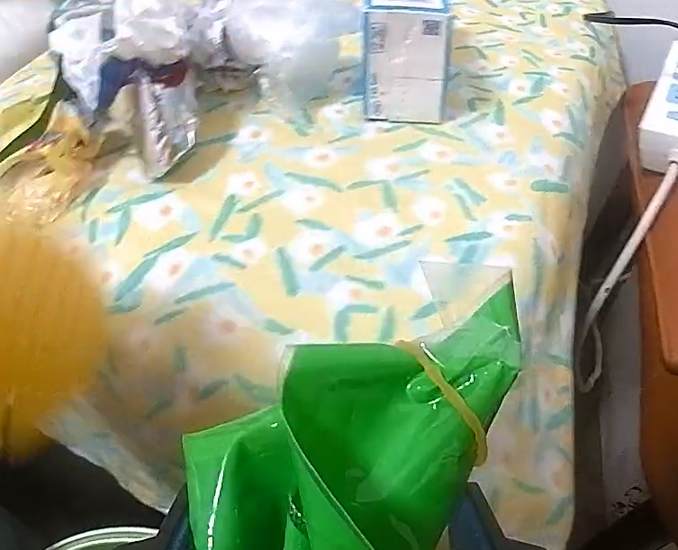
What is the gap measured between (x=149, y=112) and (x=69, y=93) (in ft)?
0.18

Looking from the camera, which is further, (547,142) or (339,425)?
(547,142)

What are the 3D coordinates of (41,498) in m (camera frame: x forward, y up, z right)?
(0.399, -0.183, -0.256)

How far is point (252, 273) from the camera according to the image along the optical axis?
214mm

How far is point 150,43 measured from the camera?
236 mm

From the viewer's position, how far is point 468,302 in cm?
20.1

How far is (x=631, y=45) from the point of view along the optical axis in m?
0.50

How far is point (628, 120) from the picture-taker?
1.332ft

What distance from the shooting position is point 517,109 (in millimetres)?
289

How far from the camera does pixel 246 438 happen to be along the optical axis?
9.7 centimetres

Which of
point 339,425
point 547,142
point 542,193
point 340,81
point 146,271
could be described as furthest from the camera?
point 340,81

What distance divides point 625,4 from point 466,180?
0.42 m

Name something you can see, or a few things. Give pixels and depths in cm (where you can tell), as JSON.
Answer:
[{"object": "clear plastic bag", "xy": [276, 27]}, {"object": "flowered table", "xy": [330, 198], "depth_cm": 24.2}, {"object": "blue-white carton", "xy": [407, 45], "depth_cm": 24.7}, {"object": "crumpled green plastic bag", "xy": [357, 477], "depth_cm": 9.2}]

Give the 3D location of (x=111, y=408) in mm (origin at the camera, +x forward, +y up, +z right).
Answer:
(203, -51, -90)

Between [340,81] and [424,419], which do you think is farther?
[340,81]

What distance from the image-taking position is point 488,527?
0.288ft

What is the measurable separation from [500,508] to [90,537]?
317 millimetres

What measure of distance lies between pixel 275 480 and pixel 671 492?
0.23 metres
